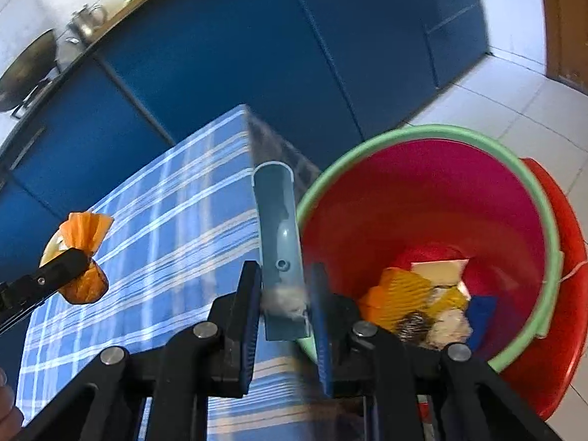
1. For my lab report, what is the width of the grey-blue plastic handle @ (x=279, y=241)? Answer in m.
0.016 metres
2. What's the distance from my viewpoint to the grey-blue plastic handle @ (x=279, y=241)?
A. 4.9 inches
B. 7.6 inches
A
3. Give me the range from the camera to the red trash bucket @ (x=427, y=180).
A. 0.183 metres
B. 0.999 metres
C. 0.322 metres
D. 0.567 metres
C
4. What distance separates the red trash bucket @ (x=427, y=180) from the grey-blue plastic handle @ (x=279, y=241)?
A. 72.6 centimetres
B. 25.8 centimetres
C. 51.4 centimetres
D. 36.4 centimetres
B
